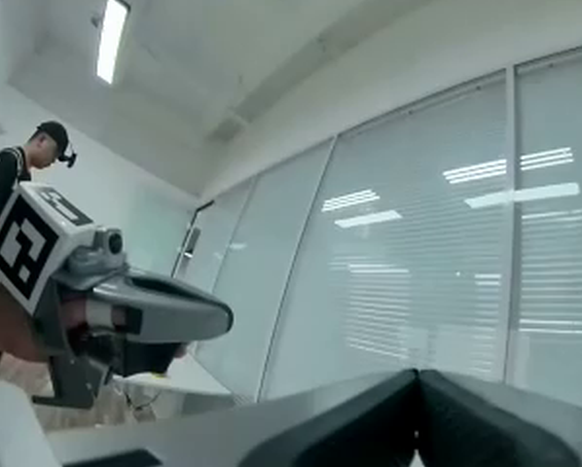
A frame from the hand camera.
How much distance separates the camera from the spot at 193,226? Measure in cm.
roughly 415.6cm

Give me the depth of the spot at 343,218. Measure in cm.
roughly 135.3cm

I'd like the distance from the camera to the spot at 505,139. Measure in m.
roughly 0.777m

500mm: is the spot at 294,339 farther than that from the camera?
yes

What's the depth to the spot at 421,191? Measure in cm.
roughly 101.4cm

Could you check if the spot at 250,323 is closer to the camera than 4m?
yes

